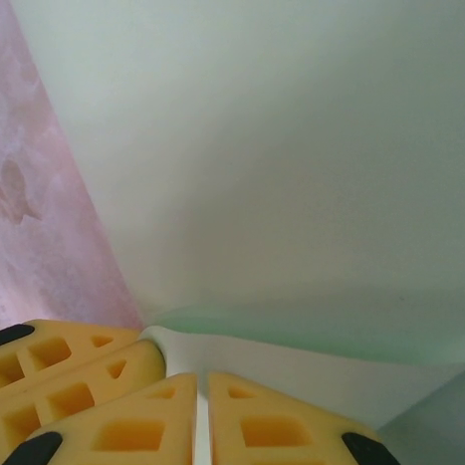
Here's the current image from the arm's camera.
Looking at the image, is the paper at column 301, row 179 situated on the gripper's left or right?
The answer is right.
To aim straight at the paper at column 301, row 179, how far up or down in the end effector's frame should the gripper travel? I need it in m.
Around 0.053m up, I think.
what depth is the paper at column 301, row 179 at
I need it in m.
Somewhere near 0.066m.
